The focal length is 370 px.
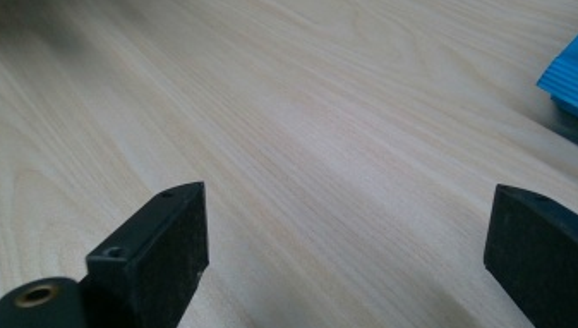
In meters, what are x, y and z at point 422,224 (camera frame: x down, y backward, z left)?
(0.021, -0.124, -0.046)

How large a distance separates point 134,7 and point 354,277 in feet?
0.725

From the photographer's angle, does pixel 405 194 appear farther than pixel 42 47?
No

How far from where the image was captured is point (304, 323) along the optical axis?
109mm

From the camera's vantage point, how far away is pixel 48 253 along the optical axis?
13.7cm

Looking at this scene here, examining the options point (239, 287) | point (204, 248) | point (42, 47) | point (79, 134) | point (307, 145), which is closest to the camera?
point (204, 248)

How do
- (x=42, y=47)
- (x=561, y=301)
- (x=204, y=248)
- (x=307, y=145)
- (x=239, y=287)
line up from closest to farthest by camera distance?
(x=561, y=301) < (x=204, y=248) < (x=239, y=287) < (x=307, y=145) < (x=42, y=47)

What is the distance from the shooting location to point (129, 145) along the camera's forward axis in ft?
0.546

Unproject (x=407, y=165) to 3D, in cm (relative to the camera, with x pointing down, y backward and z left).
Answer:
(0.1, -14.0, -4.6)

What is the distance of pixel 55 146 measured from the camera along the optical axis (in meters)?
0.172

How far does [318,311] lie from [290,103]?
0.094m

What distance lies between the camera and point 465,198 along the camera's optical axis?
0.421 ft

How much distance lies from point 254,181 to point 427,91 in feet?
0.284

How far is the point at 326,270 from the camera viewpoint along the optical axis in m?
0.119

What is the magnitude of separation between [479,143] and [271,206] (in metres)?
0.085

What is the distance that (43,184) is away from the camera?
0.158 metres

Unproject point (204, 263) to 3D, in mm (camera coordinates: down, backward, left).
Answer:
(25, -94, 21)

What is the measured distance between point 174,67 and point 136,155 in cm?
5.9

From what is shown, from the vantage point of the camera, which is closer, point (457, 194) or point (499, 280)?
point (499, 280)

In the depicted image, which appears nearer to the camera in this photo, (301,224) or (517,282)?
(517,282)

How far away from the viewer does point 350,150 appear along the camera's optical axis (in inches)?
5.85

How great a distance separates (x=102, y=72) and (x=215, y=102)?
0.237 feet

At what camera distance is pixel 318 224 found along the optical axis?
0.426 ft
